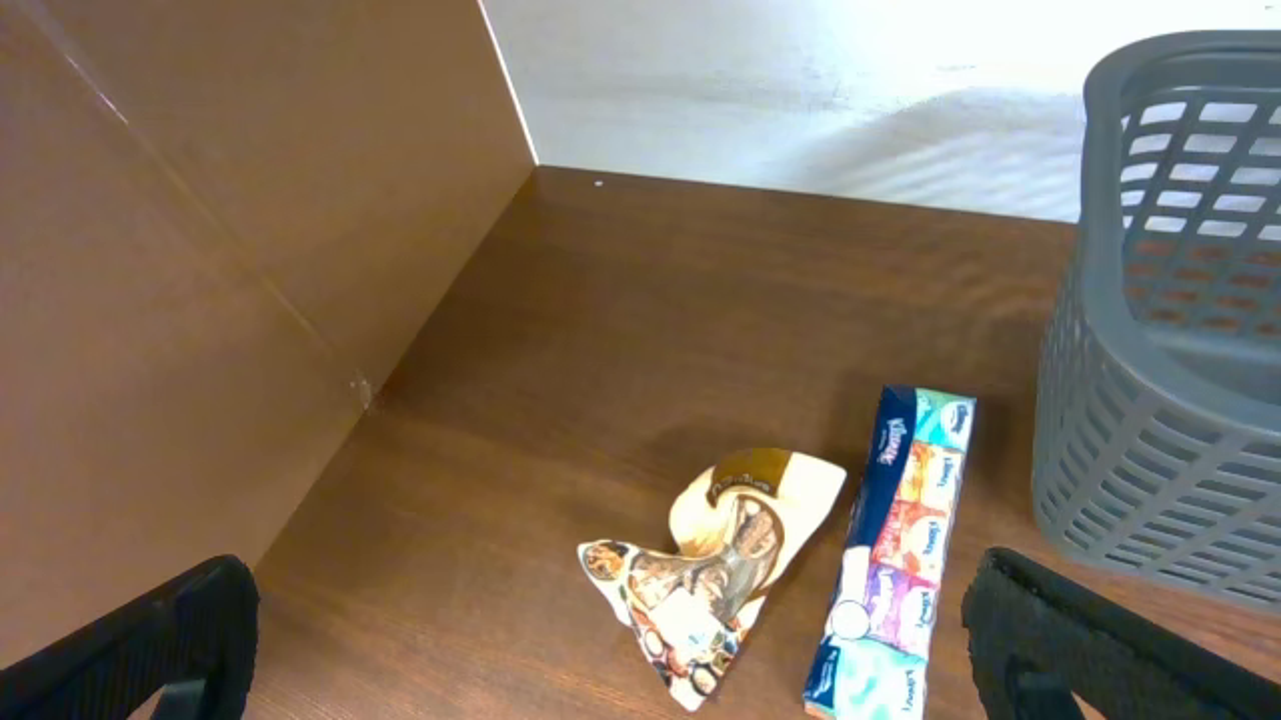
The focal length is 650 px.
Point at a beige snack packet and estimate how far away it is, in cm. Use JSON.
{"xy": [749, 511], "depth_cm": 52.1}
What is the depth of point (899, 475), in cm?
50.0
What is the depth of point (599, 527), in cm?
58.3
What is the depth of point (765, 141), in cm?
75.7
